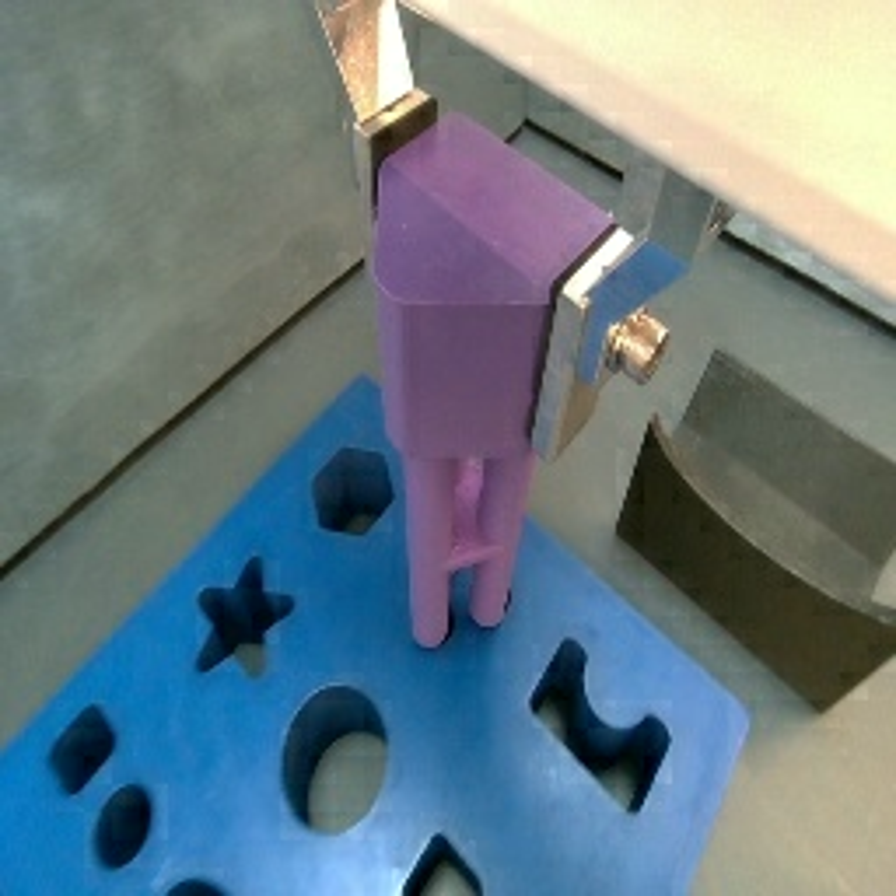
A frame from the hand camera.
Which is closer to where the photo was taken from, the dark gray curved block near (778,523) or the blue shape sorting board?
the blue shape sorting board
